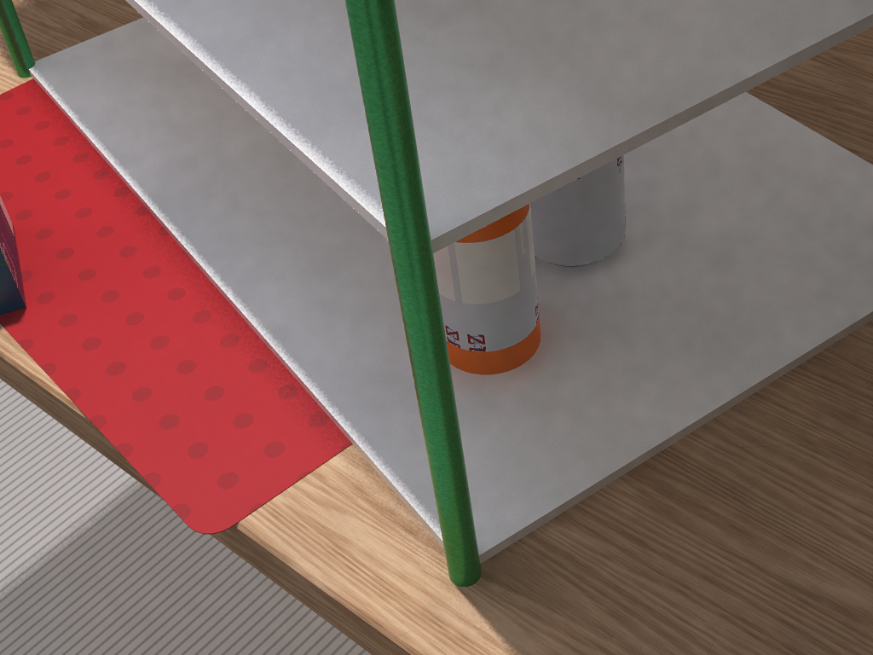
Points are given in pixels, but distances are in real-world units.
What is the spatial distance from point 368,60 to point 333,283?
0.310 meters

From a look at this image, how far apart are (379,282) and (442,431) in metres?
0.209

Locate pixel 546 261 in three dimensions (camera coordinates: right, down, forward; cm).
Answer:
(5.5, -3.3, 65.1)

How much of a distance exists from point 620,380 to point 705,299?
67 millimetres

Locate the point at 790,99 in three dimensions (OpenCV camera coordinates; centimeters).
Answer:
(20.2, -13.0, 74.5)

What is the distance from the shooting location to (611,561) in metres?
0.528

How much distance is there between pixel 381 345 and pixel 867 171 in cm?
27.2

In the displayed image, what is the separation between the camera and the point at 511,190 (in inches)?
17.01

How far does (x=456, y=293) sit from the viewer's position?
0.574 m

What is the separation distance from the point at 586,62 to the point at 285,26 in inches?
5.02

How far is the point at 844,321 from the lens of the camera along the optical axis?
1.979ft

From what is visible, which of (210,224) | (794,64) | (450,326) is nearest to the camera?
(794,64)

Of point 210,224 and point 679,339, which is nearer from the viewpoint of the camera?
point 679,339

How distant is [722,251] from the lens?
0.649m

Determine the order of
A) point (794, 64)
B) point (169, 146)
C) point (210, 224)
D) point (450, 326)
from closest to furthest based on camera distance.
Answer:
point (794, 64)
point (450, 326)
point (210, 224)
point (169, 146)

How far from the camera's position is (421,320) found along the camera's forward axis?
1.401 ft

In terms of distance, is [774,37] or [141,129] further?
[141,129]

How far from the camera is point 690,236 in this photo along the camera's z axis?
0.660 meters

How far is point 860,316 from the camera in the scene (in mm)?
605

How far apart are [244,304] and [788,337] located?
0.266 m

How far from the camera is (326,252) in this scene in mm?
684

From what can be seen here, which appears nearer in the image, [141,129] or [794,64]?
[794,64]

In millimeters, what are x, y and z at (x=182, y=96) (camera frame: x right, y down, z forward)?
(-158, -143, 812)
